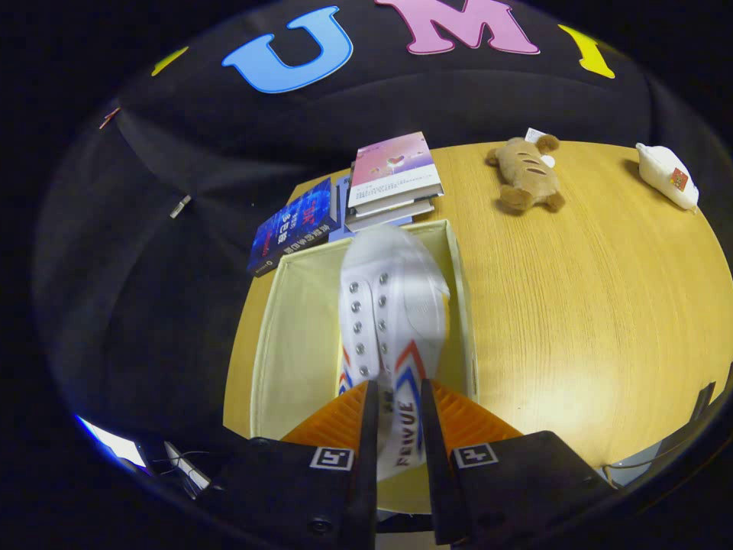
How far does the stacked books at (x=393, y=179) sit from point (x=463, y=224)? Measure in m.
The distance from point (x=463, y=224) to the stacked books at (x=393, y=179) is 0.153 metres.
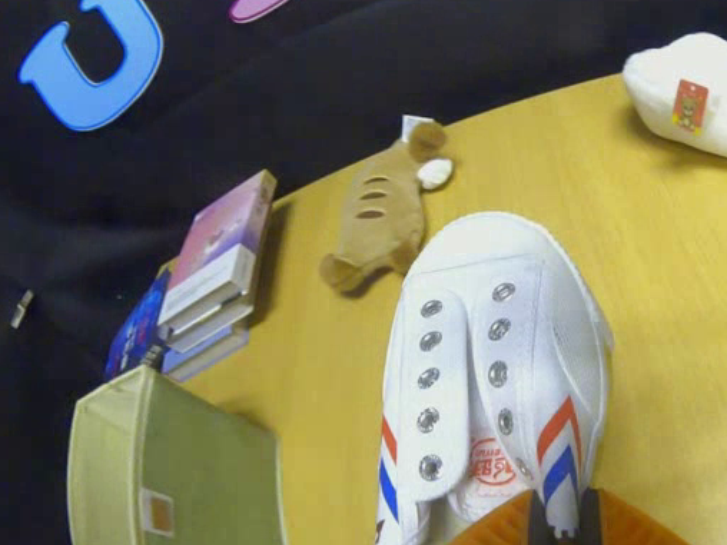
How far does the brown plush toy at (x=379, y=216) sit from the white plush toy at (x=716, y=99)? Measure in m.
The distance from the white plush toy at (x=716, y=99) to the brown plush toy at (x=379, y=216) is 0.357 metres.
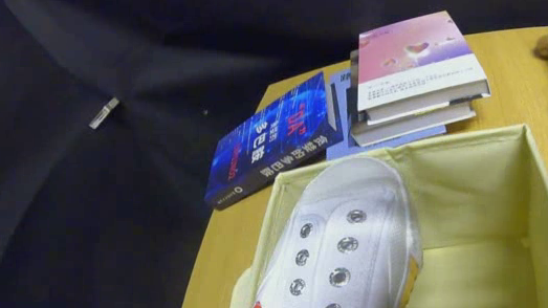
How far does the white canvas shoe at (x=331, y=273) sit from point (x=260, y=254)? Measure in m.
The distance from point (x=260, y=254) to the white canvas shoe at (x=331, y=273) is 0.097 metres.
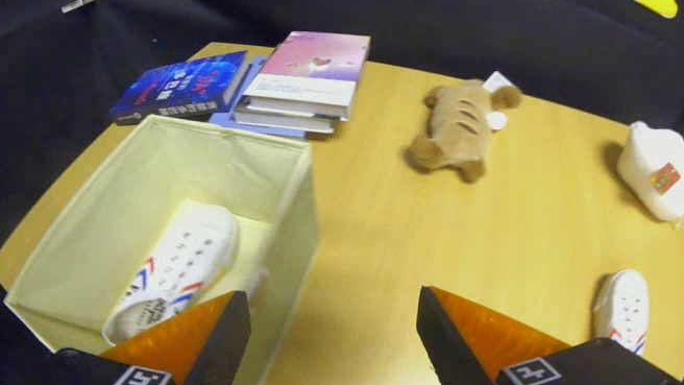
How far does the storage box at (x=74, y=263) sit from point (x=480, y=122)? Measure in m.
The distance from point (x=480, y=122) to the storage box at (x=74, y=263) is 0.564 metres.
